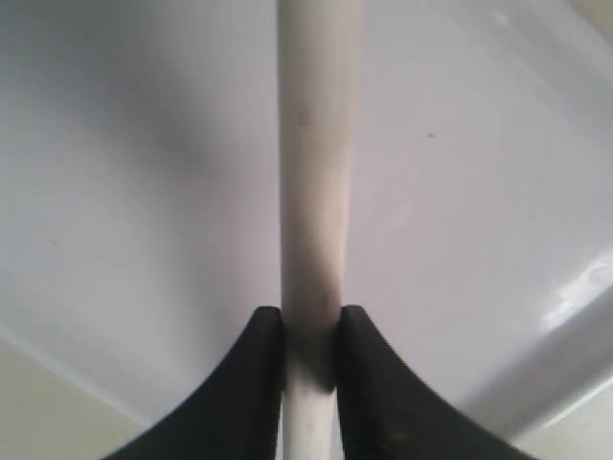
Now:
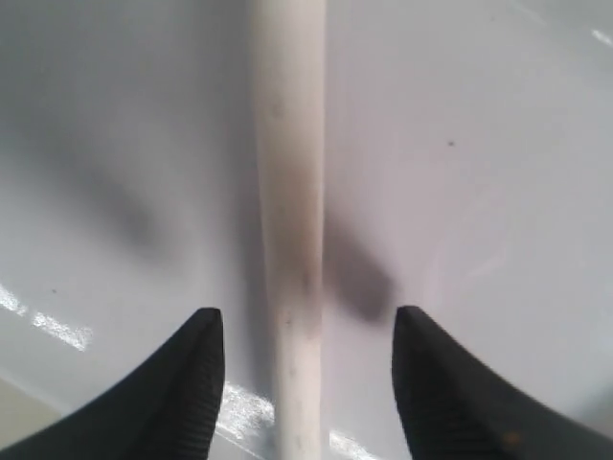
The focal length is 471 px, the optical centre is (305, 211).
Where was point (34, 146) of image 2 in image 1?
[76, 104]
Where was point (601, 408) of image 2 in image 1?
[514, 372]
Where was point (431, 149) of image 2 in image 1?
[417, 151]
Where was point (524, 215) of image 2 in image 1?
[477, 210]
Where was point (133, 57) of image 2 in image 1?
[191, 43]
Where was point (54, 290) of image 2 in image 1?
[56, 240]
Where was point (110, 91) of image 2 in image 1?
[163, 67]
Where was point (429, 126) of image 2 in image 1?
[419, 133]
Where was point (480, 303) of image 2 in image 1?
[435, 278]
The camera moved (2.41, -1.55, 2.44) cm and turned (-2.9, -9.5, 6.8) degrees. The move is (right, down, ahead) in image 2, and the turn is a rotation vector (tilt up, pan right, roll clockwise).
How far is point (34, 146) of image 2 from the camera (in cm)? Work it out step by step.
Same point in image 1: (76, 104)
Lens distortion: small
Without the rotation = (76, 104) rotated by (2.9, 9.5, -6.8) degrees = (153, 109)
Shift in x = 153 - 34 = 119 px
Pixels from centre = 153 - 305 = -152 px
Depth = (focal length × move right - pixels from centre × move ahead) / shift = (471 × 2.41 - (-152) × 2.44) / 119 = (1135.11 - (-370.88)) / 119 = 1505.99 / 119 = 12.7 cm
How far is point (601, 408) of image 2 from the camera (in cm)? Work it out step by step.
Same point in image 1: (514, 372)
Lens distortion: small
Without the rotation = (514, 372) rotated by (2.9, 9.5, -6.8) degrees = (630, 327)
Shift in y = 327 - 408 = -81 px
Pixels from centre = 327 - 211 = 116 px
Depth = (focal length × move down - pixels from centre × move ahead) / shift = (471 × (-1.55) - 116 × 2.44) / (-81) = (-730.05 - 283.04) / (-81) = -1013.09 / (-81) = 12.5 cm
